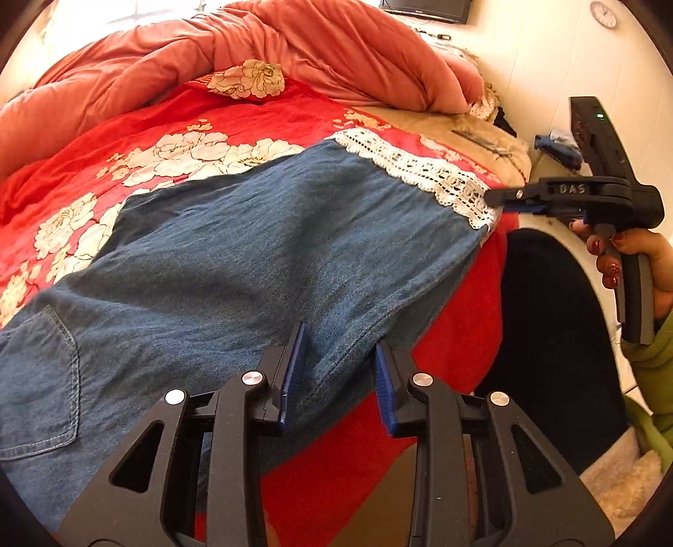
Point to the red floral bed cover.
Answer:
(126,139)

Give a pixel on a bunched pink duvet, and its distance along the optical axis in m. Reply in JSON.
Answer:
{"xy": [316, 46], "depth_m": 0.448}

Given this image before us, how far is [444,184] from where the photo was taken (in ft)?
0.714

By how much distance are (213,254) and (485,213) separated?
8.61 inches

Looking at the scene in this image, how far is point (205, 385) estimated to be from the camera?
0.303ft

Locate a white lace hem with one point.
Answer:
(425, 173)

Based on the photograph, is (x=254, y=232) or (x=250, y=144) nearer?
(x=254, y=232)

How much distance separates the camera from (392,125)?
0.451 m

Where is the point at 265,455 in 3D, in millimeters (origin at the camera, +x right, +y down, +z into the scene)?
(-30, 78, 86)

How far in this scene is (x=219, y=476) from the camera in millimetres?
40

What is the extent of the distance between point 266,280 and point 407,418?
0.308 ft

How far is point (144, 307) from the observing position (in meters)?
0.113

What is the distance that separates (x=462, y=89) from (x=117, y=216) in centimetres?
89.5

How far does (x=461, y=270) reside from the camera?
173 mm

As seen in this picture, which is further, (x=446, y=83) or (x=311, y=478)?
(x=446, y=83)

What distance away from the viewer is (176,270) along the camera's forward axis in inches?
4.87

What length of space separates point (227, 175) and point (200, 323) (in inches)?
5.92

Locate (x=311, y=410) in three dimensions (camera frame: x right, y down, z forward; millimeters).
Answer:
(-11, 61, 101)

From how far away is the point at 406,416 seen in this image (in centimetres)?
6.8
